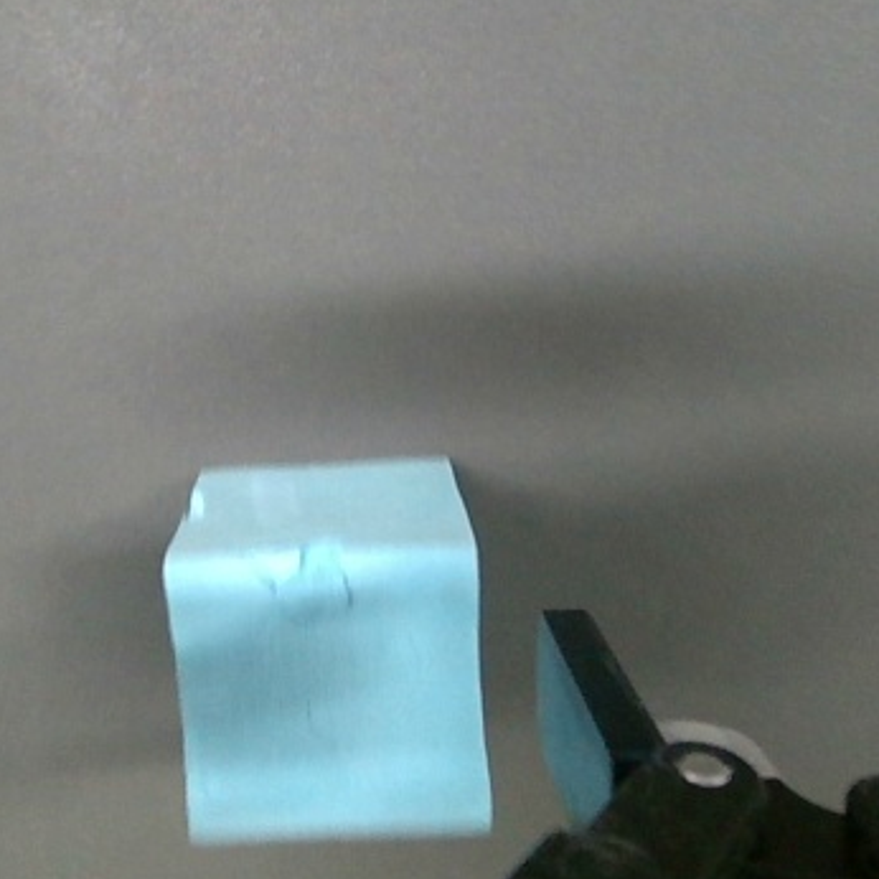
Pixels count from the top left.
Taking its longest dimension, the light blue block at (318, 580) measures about 3 in.
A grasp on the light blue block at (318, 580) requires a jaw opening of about 2 in.
